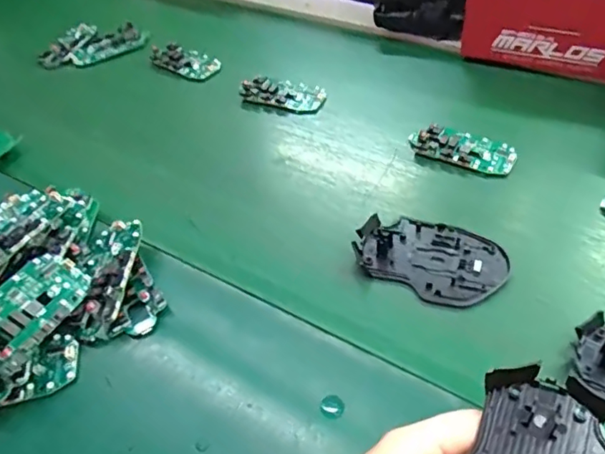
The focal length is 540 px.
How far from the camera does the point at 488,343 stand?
14.37 inches

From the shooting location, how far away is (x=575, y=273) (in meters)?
0.381

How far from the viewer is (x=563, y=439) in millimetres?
243

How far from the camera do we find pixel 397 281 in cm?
40.4

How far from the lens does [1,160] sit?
21.99 inches

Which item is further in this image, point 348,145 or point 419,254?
point 348,145

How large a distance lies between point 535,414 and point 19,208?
0.417 metres

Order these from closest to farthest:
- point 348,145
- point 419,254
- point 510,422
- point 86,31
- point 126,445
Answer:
point 510,422 < point 126,445 < point 419,254 < point 348,145 < point 86,31

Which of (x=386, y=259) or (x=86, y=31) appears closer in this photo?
(x=386, y=259)

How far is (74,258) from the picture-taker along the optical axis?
16.90 inches

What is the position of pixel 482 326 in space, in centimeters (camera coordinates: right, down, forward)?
(12.8, 7.0, 37.3)

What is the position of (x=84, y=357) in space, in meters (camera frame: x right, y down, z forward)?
(-0.153, 0.092, 0.390)

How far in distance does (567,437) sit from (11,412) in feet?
1.114

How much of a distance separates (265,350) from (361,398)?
0.247 ft

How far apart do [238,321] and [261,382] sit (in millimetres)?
52

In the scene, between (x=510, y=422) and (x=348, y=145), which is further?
(x=348, y=145)

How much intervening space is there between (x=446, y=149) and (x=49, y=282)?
346mm

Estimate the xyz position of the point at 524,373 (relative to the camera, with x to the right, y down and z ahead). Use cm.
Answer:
(10.8, 7.1, 25.4)

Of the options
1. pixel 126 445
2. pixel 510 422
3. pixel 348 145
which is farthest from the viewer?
pixel 348 145

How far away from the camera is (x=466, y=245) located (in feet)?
1.358

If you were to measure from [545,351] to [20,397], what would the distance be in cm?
35.1

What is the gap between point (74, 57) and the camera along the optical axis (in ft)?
2.300

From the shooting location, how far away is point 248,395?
0.350 metres
